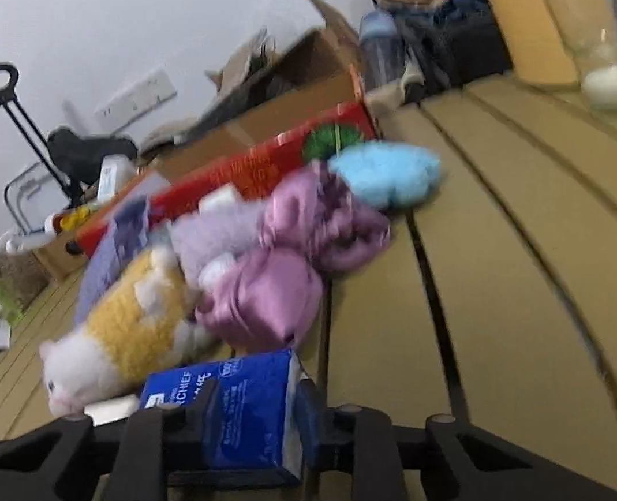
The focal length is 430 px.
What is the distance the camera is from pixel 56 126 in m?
1.127

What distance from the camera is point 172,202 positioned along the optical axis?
15.49 inches

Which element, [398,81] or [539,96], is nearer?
[539,96]

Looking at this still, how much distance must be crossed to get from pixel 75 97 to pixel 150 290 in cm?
114.3

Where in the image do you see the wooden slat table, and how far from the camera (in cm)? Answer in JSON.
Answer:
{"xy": [518, 288], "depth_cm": 18.7}

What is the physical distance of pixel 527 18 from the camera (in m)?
0.339

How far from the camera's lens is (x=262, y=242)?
9.59 inches

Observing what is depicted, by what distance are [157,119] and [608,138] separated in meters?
1.118

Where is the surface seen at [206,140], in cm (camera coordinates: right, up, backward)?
(-14.3, 16.0, -59.1)

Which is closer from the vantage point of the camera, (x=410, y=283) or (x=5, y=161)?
(x=410, y=283)

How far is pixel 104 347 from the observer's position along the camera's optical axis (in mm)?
225

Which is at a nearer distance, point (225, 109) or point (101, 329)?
point (101, 329)

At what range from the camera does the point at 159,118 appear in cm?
112.1

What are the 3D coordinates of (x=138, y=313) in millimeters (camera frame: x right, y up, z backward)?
(-96, -35, -227)

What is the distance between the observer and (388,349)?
0.194m

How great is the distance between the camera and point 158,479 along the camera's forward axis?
62 mm

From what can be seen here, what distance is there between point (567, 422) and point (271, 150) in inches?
12.15

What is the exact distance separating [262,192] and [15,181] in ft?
4.181

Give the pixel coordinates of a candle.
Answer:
(613, 63)

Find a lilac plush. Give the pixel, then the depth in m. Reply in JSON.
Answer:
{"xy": [217, 233], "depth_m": 0.277}
